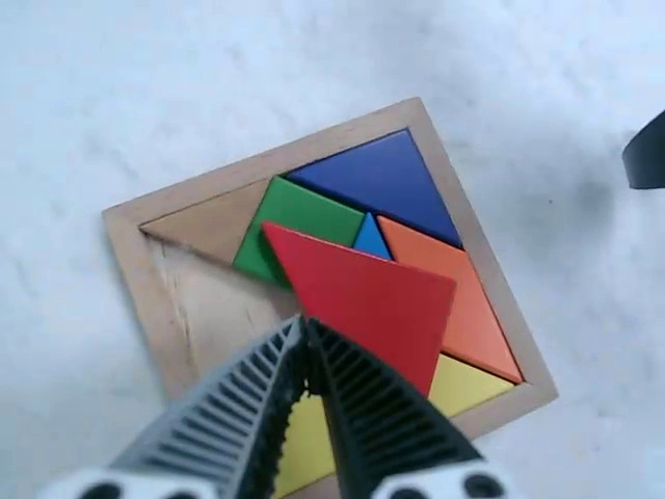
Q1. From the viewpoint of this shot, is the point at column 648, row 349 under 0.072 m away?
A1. no

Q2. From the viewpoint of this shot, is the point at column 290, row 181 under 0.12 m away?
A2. no

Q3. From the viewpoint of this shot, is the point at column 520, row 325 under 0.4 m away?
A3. yes

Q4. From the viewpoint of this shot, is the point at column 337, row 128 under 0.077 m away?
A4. no

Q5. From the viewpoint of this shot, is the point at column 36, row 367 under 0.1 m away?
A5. no

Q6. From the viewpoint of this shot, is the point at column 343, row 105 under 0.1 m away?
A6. no

